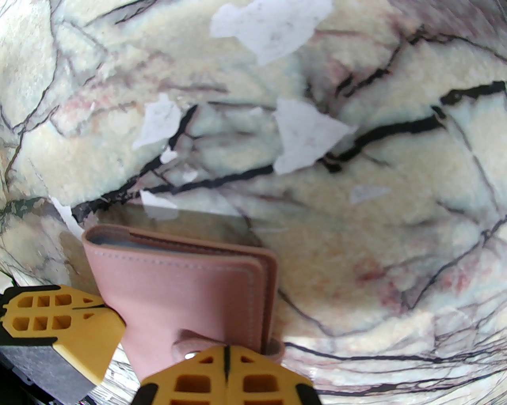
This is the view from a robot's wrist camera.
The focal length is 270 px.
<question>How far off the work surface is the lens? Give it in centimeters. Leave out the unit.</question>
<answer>7.5</answer>
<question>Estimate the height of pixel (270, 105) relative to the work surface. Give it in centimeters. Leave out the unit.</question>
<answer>0.0</answer>
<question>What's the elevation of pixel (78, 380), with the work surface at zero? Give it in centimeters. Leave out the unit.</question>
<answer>4.8</answer>
